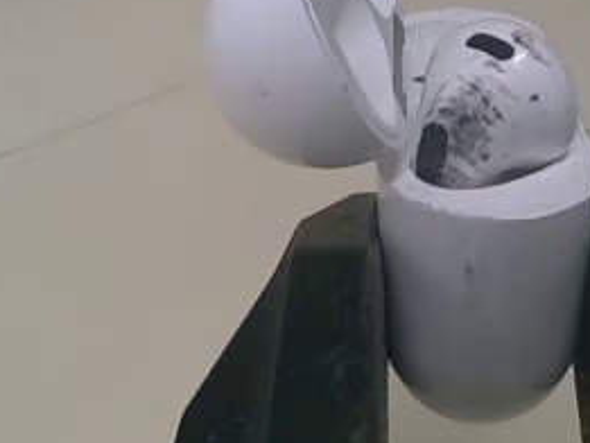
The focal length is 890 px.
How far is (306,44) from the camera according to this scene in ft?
0.233

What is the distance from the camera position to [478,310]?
0.076 meters

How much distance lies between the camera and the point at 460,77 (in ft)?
0.243

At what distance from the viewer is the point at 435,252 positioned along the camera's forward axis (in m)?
0.074

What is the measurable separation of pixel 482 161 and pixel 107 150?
0.791ft

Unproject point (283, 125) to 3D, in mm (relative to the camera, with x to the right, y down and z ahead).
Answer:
(-1, -8, 77)

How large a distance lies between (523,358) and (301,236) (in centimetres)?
2.3

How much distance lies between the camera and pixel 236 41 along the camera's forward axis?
0.242 ft

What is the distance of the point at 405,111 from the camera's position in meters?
0.076

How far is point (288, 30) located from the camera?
7.1 centimetres

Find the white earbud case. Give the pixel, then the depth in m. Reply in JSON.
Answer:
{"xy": [475, 263], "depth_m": 0.073}

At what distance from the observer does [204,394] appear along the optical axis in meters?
0.070

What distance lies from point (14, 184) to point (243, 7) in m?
0.228

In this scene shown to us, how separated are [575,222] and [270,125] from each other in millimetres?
27

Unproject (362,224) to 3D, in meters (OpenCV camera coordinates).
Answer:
(0.006, 0.000, 0.079)
